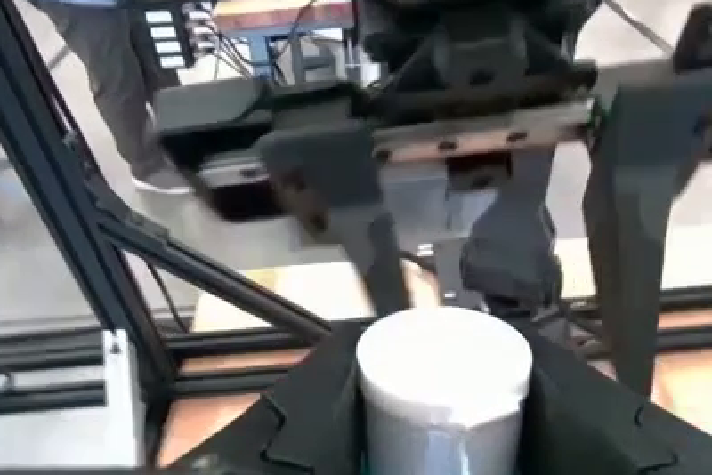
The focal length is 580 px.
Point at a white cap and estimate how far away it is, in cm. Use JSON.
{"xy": [442, 354], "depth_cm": 8.8}
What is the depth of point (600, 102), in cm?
15.7
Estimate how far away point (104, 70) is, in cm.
198.1
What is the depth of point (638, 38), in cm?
327.5
